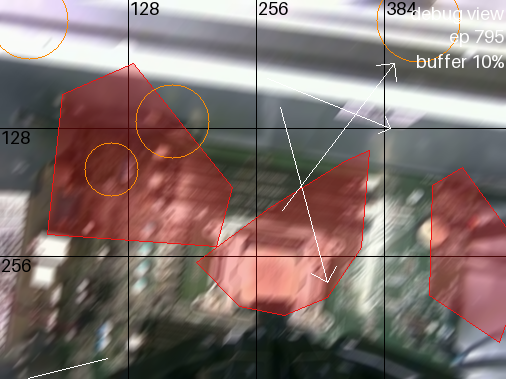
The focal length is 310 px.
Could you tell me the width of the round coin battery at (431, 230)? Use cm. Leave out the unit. 2.3
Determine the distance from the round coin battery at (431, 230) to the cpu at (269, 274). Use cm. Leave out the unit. 12.3
